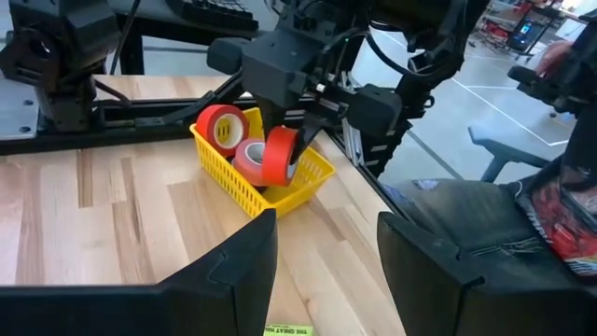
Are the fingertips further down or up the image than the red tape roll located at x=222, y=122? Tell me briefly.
In the image, the fingertips appear further down.

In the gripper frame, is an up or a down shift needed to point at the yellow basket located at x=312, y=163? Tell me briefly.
It's down in the gripper's frame.

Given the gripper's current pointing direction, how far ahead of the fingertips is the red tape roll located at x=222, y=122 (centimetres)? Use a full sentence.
Along the tool axis, the red tape roll located at x=222, y=122 sits beyond the tool tip by 24.1 cm.

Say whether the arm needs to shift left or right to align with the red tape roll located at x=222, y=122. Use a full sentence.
With the gripper as reference, the red tape roll located at x=222, y=122 sits to the left.

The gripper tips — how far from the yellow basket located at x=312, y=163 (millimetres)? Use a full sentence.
The gap between the jaw tips and the yellow basket located at x=312, y=163 is about 262 mm.

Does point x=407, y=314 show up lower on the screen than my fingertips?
Yes.

